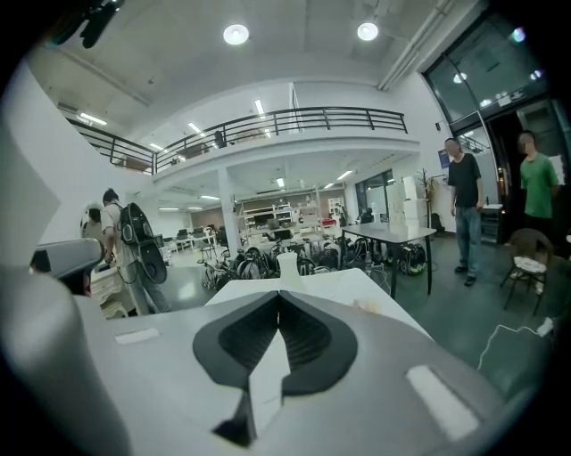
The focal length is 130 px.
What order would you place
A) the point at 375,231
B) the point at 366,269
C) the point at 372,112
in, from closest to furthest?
the point at 375,231 → the point at 366,269 → the point at 372,112

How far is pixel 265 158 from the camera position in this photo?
2802 mm

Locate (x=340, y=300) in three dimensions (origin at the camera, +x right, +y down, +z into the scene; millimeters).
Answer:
(200, 264, 408)

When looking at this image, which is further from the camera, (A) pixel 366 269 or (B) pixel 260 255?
(B) pixel 260 255

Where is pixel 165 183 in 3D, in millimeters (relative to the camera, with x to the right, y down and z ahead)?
(-3269, -1139, 2976)

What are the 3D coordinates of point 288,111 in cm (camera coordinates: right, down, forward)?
(15.1, -279.1, 274.6)

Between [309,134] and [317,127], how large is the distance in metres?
0.574

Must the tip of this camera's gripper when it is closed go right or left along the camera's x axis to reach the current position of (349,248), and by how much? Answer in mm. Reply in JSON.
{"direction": "right", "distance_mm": 1246}

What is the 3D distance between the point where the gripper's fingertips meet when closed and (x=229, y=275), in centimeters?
175.8

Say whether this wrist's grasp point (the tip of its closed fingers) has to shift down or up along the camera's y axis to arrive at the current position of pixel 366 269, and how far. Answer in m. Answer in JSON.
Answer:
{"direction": "down", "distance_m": 0.634}

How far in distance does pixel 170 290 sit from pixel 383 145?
5623 millimetres

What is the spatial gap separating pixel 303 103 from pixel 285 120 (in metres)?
0.772

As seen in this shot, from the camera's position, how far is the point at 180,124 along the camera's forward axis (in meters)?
4.081

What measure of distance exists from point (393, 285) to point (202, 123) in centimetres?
752.2

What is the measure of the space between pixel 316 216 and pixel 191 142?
397.4cm

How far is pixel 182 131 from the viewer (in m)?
4.510

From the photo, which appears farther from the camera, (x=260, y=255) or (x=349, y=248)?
(x=260, y=255)

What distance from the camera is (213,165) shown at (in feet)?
9.368

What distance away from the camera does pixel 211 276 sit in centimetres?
196.0

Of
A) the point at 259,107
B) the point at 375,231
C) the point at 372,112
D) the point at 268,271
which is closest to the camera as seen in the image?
the point at 375,231

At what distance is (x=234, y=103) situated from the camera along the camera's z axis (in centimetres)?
395.3

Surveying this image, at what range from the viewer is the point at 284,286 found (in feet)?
1.210

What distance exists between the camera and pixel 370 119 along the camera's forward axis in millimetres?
2638

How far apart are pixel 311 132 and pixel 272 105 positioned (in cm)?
343.9

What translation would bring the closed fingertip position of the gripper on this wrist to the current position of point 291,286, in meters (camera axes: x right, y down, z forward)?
(0.032, 0.126, 0.262)

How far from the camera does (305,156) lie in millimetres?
3056

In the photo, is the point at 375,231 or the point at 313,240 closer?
the point at 375,231
